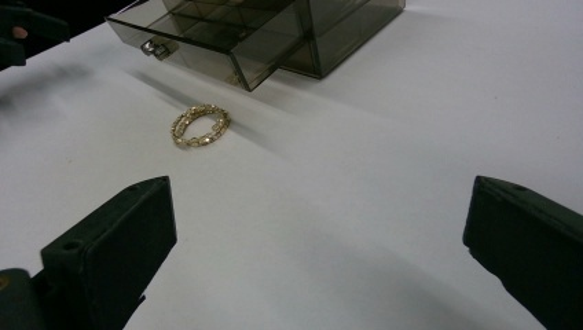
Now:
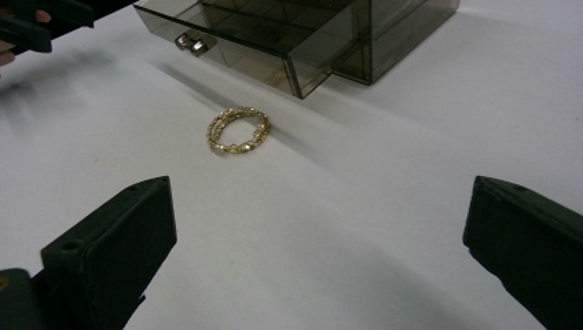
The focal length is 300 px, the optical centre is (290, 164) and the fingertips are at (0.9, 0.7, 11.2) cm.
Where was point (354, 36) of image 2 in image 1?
[300, 34]
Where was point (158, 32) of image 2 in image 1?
[130, 41]
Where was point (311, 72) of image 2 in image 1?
[259, 67]
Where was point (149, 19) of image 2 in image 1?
[122, 30]
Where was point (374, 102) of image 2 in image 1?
[326, 94]
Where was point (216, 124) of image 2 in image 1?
[180, 121]
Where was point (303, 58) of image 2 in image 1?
[249, 55]
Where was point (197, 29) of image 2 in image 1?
[162, 36]
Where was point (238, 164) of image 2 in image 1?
[200, 156]
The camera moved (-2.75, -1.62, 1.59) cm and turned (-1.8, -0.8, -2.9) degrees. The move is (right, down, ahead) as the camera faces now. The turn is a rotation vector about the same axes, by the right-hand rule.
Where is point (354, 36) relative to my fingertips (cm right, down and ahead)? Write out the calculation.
In image 1: (300, 34)
Lens distortion: small
Corrected for the turn = (300, 34) rotated by (1.8, 0.8, 2.9) degrees = (311, 23)
Parallax in x = 311 − 354 = -43 px
Pixels from centre = 311 − 290 = 21 px
Depth = (focal length × move right − pixels from centre × move ahead) ÷ parallax = (300 × (-2.75) − 21 × 1.59) ÷ (-43) = (-825 − 33.39) ÷ (-43) = -858.39 ÷ (-43) = 20.0 cm
Right of the camera = (x − centre x) × depth ÷ focal length = (354 − 290) × 20.0 ÷ 300 = 4.3 cm
Down from the camera = (y − centre y) × depth ÷ focal length = (36 − 164) × 20.0 ÷ 300 = -8.5 cm
Offset = (right, down, depth) − fingertips = (4.3, -8.5, 20.0) − (0.9, 0.7, 11.2) = (3.4, -9.2, 8.8) cm
Between the fingers? no
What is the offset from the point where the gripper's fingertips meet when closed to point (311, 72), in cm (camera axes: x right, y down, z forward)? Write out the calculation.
In image 1: (259, 67)
Lens distortion: small
Corrected for the turn = (259, 67) rotated by (1.8, 0.8, 2.9) degrees = (268, 55)
Parallax in x = 268 − 311 = -43 px
Pixels from centre = 268 − 290 = -22 px
Depth = (focal length × move right − pixels from centre × move ahead) ÷ parallax = (300 × (-2.75) − (-22) × 1.59) ÷ (-43) = (-825 − (-34.98)) ÷ (-43) = -790.02 ÷ (-43) = 18.4 cm
Right of the camera = (x − centre x) × depth ÷ focal length = (311 − 290) × 18.4 ÷ 300 = 1.3 cm
Down from the camera = (y − centre y) × depth ÷ focal length = (72 − 164) × 18.4 ÷ 300 = -5.6 cm
Offset = (right, down, depth) − fingertips = (1.3, -5.6, 18.4) − (0.9, 0.7, 11.2) = (0.4, -6.3, 7.2) cm
Between the fingers? no
